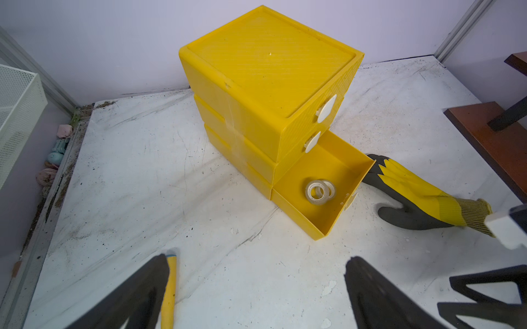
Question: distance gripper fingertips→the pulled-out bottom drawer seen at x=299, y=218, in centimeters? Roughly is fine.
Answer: 26 cm

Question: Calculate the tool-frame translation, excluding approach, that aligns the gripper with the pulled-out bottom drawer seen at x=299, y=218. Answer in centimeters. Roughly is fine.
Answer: right 7 cm, then down 15 cm

